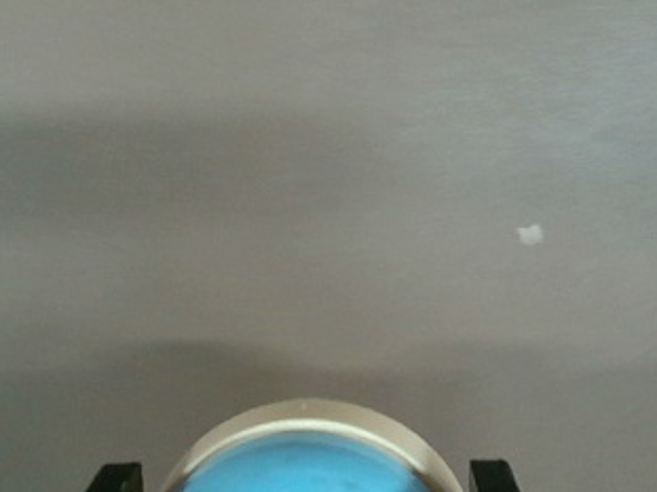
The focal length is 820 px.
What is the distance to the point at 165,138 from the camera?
222 mm

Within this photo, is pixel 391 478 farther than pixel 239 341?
No

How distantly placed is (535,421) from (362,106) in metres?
0.102

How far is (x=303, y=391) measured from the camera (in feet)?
0.762

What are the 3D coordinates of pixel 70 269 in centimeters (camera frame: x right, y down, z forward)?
(-7.0, 0.6, 22.7)

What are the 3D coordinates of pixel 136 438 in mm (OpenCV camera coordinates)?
(-53, 53, 233)

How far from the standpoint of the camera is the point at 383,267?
0.747 feet

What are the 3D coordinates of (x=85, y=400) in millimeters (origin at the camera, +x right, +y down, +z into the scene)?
(-67, 42, 231)

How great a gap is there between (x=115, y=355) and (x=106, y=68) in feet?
0.258

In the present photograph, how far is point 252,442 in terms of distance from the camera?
0.475 ft

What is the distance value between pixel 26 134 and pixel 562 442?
173 mm

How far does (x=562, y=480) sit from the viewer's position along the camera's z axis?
237 mm

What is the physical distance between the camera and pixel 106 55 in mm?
219

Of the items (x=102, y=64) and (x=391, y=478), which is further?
(x=102, y=64)

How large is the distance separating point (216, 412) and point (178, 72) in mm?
94

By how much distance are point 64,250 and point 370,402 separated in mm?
94

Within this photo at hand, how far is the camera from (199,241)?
22.6 cm

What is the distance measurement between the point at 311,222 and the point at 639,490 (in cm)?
12.3

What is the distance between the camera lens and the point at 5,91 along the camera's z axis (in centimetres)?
22.0

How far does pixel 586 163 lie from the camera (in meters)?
0.225
